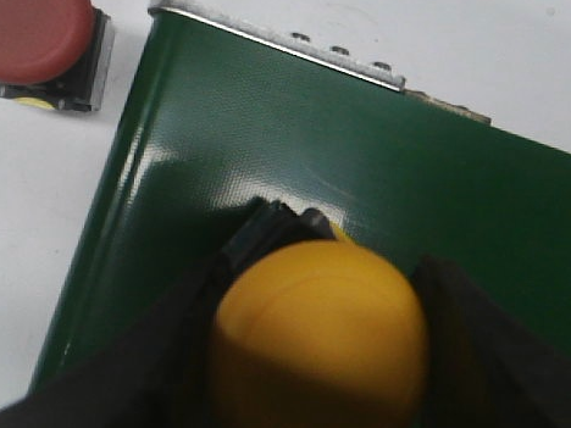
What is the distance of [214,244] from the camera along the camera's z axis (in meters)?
0.179

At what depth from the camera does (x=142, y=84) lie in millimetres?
177

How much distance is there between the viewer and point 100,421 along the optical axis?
6.9cm

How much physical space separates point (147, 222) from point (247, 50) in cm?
5.9

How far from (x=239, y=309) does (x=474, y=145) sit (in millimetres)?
115

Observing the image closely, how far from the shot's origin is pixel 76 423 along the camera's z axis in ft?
0.226

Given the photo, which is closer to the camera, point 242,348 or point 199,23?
point 242,348

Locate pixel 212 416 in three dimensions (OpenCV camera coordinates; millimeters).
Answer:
(-13, 36, 111)

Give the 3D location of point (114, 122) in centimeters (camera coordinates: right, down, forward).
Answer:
(-6.8, -3.6, 23.9)

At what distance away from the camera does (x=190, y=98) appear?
0.176 m

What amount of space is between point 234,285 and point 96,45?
0.127m

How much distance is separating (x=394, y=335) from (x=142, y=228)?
3.67 inches

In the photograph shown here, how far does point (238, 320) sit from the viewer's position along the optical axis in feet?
0.352

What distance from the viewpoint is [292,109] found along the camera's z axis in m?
0.181

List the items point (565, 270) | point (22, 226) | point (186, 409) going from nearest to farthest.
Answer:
point (186, 409)
point (565, 270)
point (22, 226)

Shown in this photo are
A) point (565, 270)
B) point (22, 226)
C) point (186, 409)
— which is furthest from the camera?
point (22, 226)

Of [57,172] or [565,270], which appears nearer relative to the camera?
[565,270]

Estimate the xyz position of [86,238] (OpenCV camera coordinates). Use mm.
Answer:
(-57, 7, 177)

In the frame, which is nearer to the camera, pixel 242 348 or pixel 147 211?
pixel 242 348

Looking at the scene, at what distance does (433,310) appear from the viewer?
0.371ft

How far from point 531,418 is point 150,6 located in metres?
0.154

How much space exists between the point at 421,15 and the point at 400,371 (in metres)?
0.195

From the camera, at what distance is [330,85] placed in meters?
0.182
